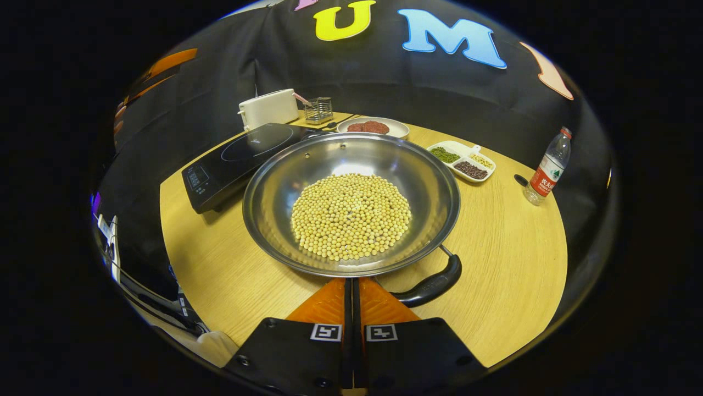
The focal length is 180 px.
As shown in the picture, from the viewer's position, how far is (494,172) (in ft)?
1.146

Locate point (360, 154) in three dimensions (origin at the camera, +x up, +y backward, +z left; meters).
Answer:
(0.091, -0.289, -0.012)

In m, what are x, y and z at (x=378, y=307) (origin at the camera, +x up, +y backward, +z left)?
(-0.075, -0.093, -0.016)

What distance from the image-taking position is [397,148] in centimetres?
26.6

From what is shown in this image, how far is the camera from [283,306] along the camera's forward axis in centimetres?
16.2

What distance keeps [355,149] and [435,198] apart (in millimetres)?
159

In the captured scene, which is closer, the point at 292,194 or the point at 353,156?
the point at 292,194

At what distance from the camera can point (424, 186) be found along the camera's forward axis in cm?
23.2

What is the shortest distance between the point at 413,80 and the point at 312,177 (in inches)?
22.20

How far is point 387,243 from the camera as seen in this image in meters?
0.208

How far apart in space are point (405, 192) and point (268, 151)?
28.9 centimetres

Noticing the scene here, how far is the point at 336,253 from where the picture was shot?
20.2 centimetres

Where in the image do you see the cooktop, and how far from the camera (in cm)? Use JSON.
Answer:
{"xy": [242, 160], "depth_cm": 31.1}

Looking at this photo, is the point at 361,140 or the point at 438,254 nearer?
the point at 438,254

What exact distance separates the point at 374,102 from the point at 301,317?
77.0cm

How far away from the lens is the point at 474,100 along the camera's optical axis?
1.281 feet

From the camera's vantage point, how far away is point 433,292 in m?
0.118

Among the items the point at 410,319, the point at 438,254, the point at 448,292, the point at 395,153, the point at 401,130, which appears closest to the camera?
the point at 410,319
